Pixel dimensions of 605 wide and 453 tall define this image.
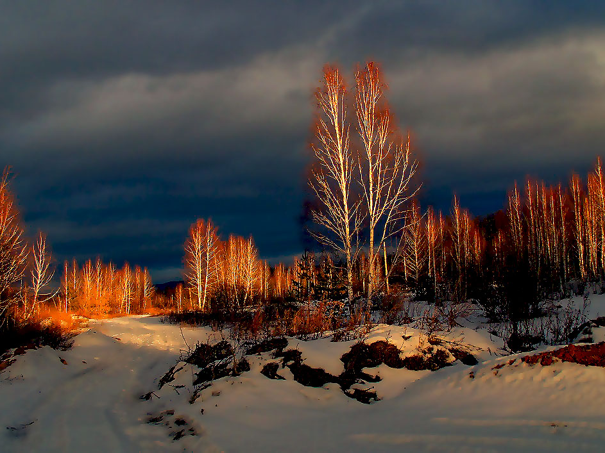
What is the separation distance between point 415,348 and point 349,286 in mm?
5119

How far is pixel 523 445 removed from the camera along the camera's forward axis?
4561 mm

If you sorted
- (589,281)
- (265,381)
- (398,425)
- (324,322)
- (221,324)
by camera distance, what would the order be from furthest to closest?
(589,281)
(221,324)
(324,322)
(265,381)
(398,425)

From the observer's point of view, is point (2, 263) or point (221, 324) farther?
point (221, 324)

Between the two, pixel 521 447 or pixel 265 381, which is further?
pixel 265 381

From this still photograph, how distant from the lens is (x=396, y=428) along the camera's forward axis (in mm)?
5551

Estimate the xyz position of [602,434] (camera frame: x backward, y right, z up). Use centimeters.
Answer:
(-459, 316, -219)

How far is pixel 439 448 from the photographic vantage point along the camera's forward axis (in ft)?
15.5

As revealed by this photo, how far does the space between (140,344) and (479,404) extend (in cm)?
1286

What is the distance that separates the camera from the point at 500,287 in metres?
15.0

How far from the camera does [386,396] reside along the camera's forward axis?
281 inches

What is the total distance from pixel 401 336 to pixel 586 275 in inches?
974

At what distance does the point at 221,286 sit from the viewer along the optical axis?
127 feet

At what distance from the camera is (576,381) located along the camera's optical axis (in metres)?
6.08

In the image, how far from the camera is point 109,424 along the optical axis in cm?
679

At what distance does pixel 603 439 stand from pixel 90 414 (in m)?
7.41

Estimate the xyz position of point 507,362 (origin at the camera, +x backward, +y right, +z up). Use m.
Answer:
(-7.07, 3.32, -2.21)

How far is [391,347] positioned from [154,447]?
478cm

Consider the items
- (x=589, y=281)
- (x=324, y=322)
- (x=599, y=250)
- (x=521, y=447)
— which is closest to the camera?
(x=521, y=447)

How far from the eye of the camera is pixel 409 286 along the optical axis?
99.4ft

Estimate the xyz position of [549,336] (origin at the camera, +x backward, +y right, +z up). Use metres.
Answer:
(-11.05, 6.26, -2.78)

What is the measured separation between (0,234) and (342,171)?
11.9m

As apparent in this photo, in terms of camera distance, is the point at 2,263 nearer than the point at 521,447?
No
